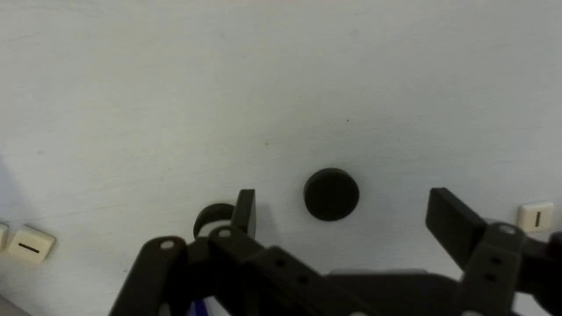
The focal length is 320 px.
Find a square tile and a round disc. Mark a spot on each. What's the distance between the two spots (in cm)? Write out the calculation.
Square tile: pixel (535, 216), depth ≈ 19.8 cm
Round disc: pixel (331, 195), depth ≈ 18.0 cm
Difference across the image ≈ 12.9 cm
Depth difference = 19.8 - 18.0 = 1.8 cm
Straight-line distance = sqrt(difference across the image^2 + depth difference^2) = sqrt(12.9^2 + 1.8^2) = 13.0 cm
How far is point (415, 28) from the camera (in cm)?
15.7
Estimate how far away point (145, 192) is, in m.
0.180
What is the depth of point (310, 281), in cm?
8.6
